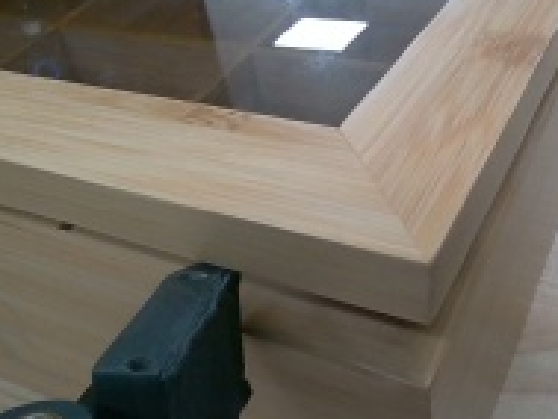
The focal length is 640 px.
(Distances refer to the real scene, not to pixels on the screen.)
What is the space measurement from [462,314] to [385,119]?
0.101ft

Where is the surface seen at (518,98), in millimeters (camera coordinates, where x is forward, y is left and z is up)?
(93, -36, 17)

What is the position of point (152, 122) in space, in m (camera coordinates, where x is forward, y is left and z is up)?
(0.104, 0.019, 0.013)

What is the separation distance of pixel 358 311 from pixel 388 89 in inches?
1.46

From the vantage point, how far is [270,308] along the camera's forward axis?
0.091m

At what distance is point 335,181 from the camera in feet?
0.279

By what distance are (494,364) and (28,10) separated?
211 millimetres

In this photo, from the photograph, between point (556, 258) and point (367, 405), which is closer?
point (367, 405)

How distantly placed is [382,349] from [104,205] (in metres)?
0.044

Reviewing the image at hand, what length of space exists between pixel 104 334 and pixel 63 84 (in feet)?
0.172

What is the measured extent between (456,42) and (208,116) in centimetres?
4.7

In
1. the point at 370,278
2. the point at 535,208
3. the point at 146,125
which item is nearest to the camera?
the point at 370,278

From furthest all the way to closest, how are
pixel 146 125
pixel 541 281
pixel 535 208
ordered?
pixel 541 281
pixel 535 208
pixel 146 125

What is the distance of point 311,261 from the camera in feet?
0.263

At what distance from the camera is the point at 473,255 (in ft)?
0.301

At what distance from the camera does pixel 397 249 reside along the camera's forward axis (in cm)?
7.3

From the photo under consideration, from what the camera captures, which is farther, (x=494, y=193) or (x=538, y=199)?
(x=538, y=199)

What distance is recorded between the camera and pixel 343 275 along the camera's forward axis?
0.259 ft

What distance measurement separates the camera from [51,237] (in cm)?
11.6

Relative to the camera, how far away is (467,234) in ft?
0.268

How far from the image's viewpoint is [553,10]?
124 mm

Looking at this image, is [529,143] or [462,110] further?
[529,143]

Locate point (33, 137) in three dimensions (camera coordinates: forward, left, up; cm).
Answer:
(10.5, 3.7, 1.1)
